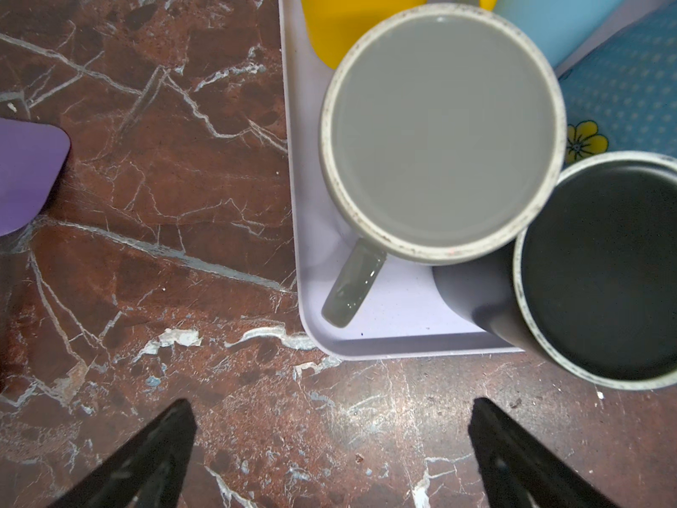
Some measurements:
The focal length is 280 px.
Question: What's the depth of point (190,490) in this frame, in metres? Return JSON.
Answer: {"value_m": 0.21}

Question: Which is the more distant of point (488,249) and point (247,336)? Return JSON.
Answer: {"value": "point (247,336)"}

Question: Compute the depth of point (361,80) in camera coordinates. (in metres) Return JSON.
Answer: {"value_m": 0.09}

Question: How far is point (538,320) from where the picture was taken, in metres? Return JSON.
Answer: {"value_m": 0.10}

